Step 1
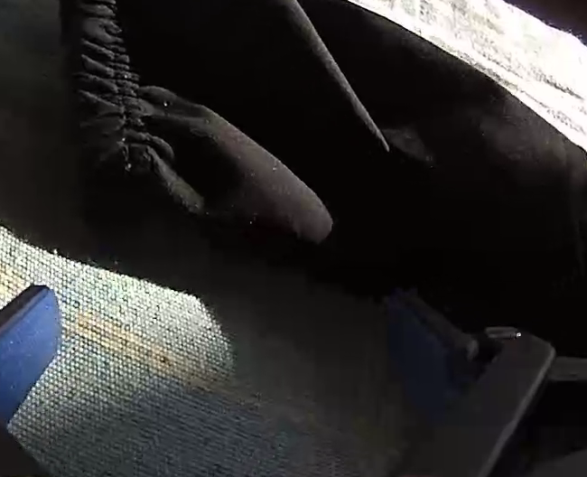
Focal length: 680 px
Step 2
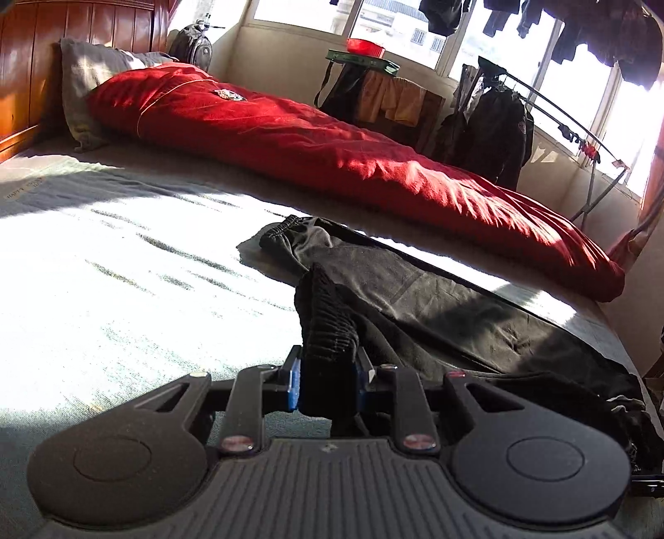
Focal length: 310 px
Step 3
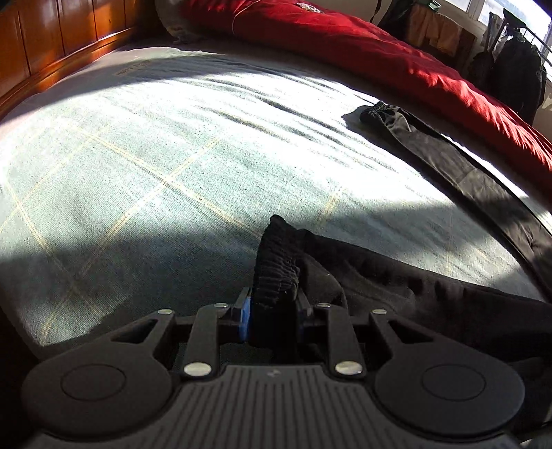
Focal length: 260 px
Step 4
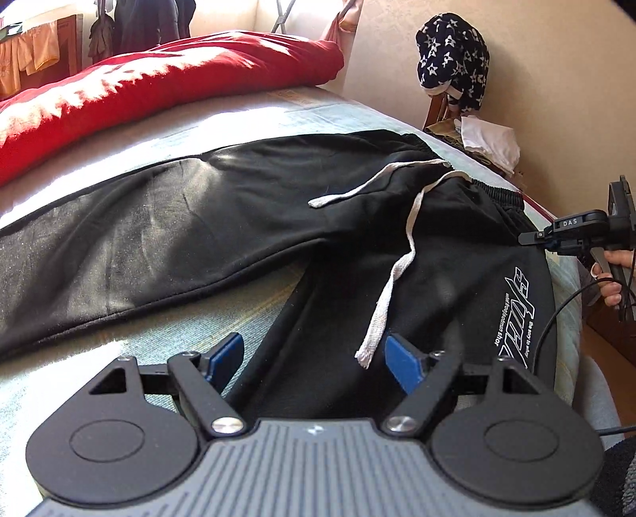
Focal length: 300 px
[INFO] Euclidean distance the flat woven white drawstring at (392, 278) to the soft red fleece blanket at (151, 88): 21.2in
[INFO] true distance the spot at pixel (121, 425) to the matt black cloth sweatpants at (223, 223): 9.4in
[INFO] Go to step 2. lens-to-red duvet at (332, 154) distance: 25.3in
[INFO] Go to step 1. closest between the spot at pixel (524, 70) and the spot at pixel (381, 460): the spot at pixel (381, 460)
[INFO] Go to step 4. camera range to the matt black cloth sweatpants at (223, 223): 10.7in
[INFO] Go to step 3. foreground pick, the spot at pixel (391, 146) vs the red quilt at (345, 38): the spot at pixel (391, 146)
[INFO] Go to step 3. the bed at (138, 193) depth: 9.5in
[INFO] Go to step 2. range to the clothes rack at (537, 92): 53.7in
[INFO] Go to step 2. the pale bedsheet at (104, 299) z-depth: 10.8in
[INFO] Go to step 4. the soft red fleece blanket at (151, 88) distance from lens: 16.6in
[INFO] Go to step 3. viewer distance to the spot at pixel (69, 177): 9.4in
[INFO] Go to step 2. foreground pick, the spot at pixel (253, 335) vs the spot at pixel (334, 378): the spot at pixel (334, 378)
